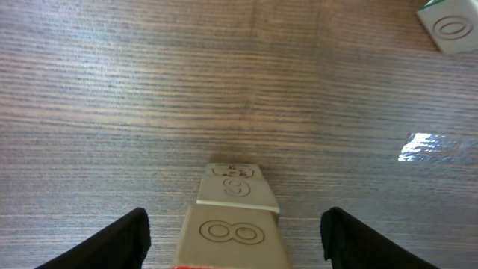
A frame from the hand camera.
<question>Suppose the white cube at (449, 16) stays put and the narrow pale wooden-cube tower at (229, 236) is blown away from it. Would the narrow pale wooden-cube tower at (229, 236) drift to the right in the photo?
[1] yes
[2] no</question>
<answer>2</answer>
<question>If the arm drove the camera straight at either of the narrow pale wooden-cube tower at (229, 236) or the white cube at (449, 16) at the same speed, which would leave more time to stop before impact?
[1] the white cube
[2] the narrow pale wooden-cube tower</question>
<answer>1</answer>
<question>If this image were mirrored top-to-bottom, would the narrow pale wooden-cube tower at (229, 236) then be to the left or right of the white cube at (449, 16)?
[1] right
[2] left</question>
<answer>2</answer>
<question>If you moved straight from the lens to each object at the same pace, which trip, to the narrow pale wooden-cube tower at (229, 236) or the white cube at (449, 16), would be quicker?
[1] the narrow pale wooden-cube tower
[2] the white cube</question>
<answer>1</answer>
